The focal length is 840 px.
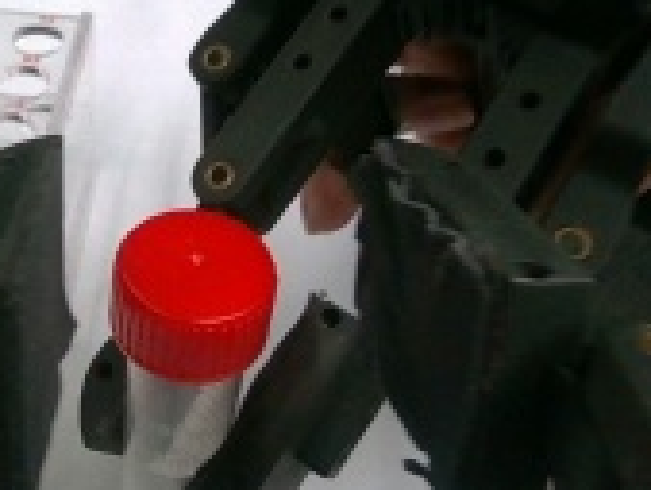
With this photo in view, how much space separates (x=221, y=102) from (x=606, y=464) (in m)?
0.097

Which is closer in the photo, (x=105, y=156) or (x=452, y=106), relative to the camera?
(x=452, y=106)

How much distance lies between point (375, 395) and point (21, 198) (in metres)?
0.068

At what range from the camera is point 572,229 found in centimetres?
12.6

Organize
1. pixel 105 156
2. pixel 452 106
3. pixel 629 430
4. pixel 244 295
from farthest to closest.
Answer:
1. pixel 105 156
2. pixel 452 106
3. pixel 244 295
4. pixel 629 430

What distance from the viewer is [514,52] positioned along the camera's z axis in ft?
0.465

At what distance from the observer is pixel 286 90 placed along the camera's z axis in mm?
139

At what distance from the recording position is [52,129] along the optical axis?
237mm

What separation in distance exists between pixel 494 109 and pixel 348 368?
0.044 meters

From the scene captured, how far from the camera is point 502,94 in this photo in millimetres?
132

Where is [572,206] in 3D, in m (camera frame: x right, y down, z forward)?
(0.033, -0.006, 0.126)

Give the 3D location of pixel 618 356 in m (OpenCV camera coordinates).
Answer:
(0.022, 0.008, 0.071)

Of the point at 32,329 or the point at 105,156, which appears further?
the point at 105,156

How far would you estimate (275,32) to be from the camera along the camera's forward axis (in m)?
0.147

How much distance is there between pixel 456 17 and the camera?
0.147m

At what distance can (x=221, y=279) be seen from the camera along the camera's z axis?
104 millimetres

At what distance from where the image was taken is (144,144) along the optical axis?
343 mm

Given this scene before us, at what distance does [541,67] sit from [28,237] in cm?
8.4

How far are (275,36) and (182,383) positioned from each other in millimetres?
69

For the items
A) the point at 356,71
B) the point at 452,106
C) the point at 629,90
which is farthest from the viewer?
the point at 452,106

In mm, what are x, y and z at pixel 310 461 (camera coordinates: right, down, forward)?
(-3, 32, 130)

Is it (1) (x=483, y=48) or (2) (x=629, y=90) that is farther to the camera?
(1) (x=483, y=48)
